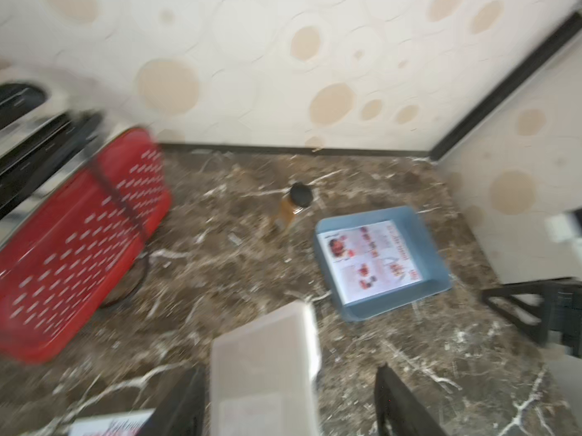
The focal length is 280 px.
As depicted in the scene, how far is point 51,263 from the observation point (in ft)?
0.833

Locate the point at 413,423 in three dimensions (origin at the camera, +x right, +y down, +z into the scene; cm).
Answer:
(3.0, 4.8, 6.8)

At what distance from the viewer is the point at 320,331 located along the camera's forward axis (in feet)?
1.555

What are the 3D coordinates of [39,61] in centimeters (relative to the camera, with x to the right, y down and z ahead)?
(-36.1, -20.9, 40.1)

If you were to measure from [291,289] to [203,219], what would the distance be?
19.6 cm

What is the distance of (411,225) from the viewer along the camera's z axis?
0.645 m

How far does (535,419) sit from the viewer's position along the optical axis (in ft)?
1.758

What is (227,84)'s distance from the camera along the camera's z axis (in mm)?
518

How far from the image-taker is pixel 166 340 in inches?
15.40

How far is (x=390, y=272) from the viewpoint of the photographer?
0.578 metres

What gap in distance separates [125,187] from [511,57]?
32.59 inches

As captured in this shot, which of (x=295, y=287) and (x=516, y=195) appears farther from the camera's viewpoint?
(x=516, y=195)

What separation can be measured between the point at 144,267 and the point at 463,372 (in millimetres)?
601

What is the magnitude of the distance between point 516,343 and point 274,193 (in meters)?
0.610

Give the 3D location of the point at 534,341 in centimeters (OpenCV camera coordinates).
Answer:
(26.1, 12.5, 29.9)

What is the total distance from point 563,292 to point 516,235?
1.691 feet

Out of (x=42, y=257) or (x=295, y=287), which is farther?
(x=295, y=287)

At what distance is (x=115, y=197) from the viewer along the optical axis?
0.292m

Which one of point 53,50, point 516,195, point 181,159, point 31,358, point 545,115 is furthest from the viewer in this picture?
point 516,195

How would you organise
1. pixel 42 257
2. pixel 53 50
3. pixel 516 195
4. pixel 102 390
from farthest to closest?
pixel 516 195
pixel 53 50
pixel 102 390
pixel 42 257

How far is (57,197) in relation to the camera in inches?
9.83

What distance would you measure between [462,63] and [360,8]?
1.025 feet

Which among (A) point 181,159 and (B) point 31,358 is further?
(A) point 181,159
